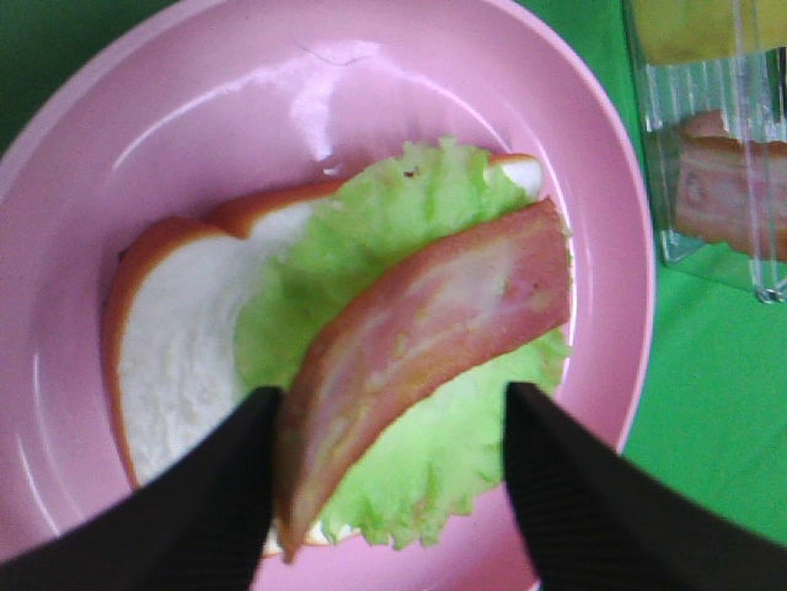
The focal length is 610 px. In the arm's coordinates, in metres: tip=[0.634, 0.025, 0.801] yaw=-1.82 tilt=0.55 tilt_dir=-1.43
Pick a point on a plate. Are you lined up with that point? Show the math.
Plate: pixel (225, 99)
Where the gripper would land: (311, 370)
Offset right in the image ≈ -0.014 m
Offset up in the image ≈ 0.068 m
Image right, in the arm's axes = (cos(yaw), sin(yaw)) = (cos(-1.82), sin(-1.82)) = (-0.247, -0.969)
Image up, in the arm's axes = (-sin(yaw), cos(yaw)) = (0.969, -0.247)
Move = offset right × image right + offset up × image up = -0.014 × (-0.247, -0.969) + 0.068 × (0.969, -0.247) = (0.069, -0.003) m
New position = tip + move = (0.634, 0.025) + (0.069, -0.003) = (0.703, 0.022) m
Distance to move = √(0.069² + (-0.003)²) = 0.069 m
Lined up (within 0.02 m)? 0.069 ≥ 0.02, so no
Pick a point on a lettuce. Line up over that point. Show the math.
Lettuce: pixel (435, 458)
Where the gripper would land: (311, 370)
Offset right in the image ≈ 0.043 m
Offset up in the image ≈ -0.035 m
Image right, in the arm's axes = (cos(yaw), sin(yaw)) = (cos(-1.82), sin(-1.82)) = (-0.247, -0.969)
Image up, in the arm's axes = (-sin(yaw), cos(yaw)) = (0.969, -0.247)
Move = offset right × image right + offset up × image up = 0.043 × (-0.247, -0.969) + (-0.035) × (0.969, -0.247) = (-0.045, -0.033) m
New position = tip + move = (0.634, 0.025) + (-0.045, -0.033) = (0.589, -0.008) m
Distance to move = √((-0.045)² + (-0.033)²) = 0.056 m
Lined up to begin with (within 0.02 m)? 0.056 ≥ 0.02, so no
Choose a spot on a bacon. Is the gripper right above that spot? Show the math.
Bacon: pixel (482, 292)
Where the gripper would land: (311, 370)
Offset right in the image ≈ 0.054 m
Offset up in the image ≈ 0.016 m
Image right, in the arm's axes = (cos(yaw), sin(yaw)) = (cos(-1.82), sin(-1.82)) = (-0.247, -0.969)
Image up, in the arm's axes = (-sin(yaw), cos(yaw)) = (0.969, -0.247)
Move = offset right × image right + offset up × image up = 0.054 × (-0.247, -0.969) + 0.016 × (0.969, -0.247) = (0.002, -0.056) m
New position = tip + move = (0.634, 0.025) + (0.002, -0.056) = (0.636, -0.031) m
Distance to move = √(0.002² + (-0.056)²) = 0.056 m
Lined up (within 0.02 m)? 0.056 ≥ 0.02, so no
